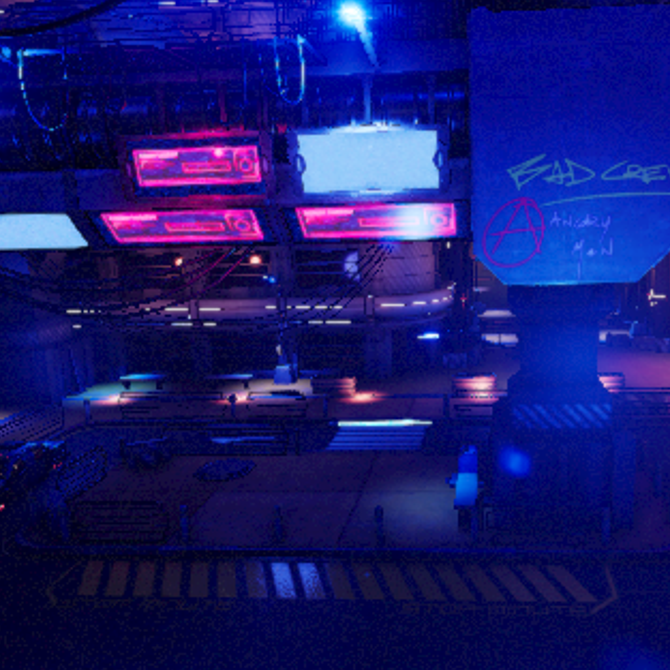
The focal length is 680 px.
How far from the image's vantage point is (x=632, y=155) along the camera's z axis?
14.8m

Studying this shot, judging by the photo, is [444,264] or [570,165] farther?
[444,264]

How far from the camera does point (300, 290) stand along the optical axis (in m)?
38.9

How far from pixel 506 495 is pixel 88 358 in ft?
94.2

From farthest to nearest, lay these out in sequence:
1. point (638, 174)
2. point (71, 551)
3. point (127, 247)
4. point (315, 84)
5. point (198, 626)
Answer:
point (71, 551)
point (127, 247)
point (315, 84)
point (198, 626)
point (638, 174)

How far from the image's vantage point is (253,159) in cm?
1664

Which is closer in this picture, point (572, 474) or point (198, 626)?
point (198, 626)

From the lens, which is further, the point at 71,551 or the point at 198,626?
the point at 71,551

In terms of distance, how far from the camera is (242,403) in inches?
1389

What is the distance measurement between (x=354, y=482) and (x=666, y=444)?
41.0 ft

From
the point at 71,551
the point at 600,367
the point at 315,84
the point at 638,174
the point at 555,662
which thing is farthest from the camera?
the point at 600,367

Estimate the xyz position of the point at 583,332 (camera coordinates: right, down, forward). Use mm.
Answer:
(7163, -59, 18742)

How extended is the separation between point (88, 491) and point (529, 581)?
15.6 m

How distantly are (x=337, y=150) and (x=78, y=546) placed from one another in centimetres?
1349

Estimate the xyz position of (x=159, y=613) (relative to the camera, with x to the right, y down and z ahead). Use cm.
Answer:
(-405, 669, 1733)

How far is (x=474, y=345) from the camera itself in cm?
4529

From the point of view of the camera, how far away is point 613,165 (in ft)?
48.9

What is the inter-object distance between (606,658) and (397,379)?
24.8 m

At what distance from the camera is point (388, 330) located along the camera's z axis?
126ft

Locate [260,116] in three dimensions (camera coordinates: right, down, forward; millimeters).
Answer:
(-1639, -5162, 16700)

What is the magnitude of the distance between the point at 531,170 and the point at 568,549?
10.1 m

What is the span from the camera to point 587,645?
46.2 feet

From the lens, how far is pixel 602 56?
47.7 feet
